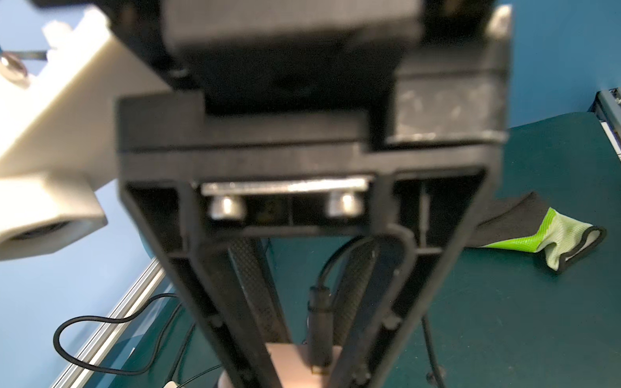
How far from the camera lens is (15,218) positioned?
0.064 m

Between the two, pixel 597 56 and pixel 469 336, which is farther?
pixel 597 56

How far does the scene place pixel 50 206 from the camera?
67 millimetres

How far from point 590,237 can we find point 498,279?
0.097 metres

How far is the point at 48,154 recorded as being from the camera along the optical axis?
0.065 m

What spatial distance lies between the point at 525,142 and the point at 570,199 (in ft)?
0.452

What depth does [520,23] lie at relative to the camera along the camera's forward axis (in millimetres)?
477

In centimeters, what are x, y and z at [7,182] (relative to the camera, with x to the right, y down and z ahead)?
(-7.7, -0.3, 6.2)

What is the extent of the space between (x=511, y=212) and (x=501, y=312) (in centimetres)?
13.3

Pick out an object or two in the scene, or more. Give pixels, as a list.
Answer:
- black plug (319, 329)

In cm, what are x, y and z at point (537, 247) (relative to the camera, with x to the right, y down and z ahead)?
(26.2, 6.0, 32.7)

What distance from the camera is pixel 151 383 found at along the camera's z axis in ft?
1.214

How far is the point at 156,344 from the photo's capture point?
0.409 metres

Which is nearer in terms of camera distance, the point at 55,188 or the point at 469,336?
the point at 55,188

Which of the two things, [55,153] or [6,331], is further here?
[6,331]

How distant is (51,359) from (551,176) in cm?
78.2

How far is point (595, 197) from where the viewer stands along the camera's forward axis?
14.54 inches

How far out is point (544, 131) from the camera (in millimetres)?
490
